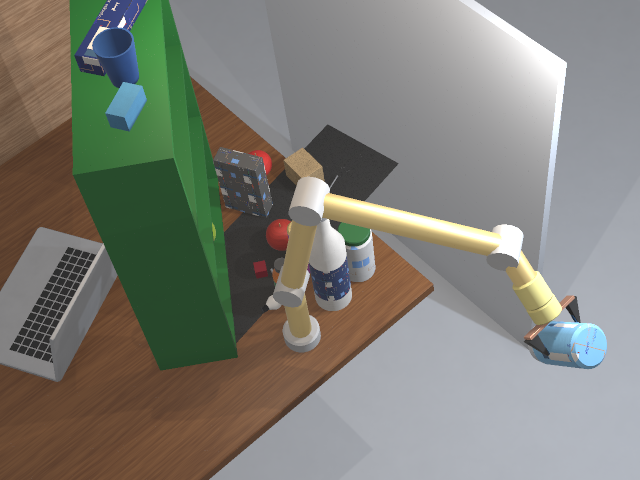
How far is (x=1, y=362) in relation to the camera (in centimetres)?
236.0

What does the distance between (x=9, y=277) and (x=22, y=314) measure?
0.337 ft

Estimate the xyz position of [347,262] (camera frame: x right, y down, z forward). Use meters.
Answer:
(0.054, 0.044, 2.282)

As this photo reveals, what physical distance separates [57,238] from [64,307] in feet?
0.59

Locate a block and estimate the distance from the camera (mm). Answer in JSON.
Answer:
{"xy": [126, 106], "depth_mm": 1816}

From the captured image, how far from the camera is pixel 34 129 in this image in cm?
267.2

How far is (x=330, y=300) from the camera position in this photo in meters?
2.33

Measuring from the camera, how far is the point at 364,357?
120.99 inches

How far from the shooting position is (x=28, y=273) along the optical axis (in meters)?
2.48

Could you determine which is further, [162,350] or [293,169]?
[293,169]

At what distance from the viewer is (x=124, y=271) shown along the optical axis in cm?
202.5

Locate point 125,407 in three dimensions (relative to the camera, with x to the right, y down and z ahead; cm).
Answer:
(-38.3, 33.0, 228.7)

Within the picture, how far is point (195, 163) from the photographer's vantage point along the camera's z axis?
7.636 feet

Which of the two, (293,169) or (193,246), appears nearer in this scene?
(193,246)

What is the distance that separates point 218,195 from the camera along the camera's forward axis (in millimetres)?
2543

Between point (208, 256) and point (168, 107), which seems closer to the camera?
point (168, 107)

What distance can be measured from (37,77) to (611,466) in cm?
164.3

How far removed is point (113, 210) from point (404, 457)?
1.30 metres
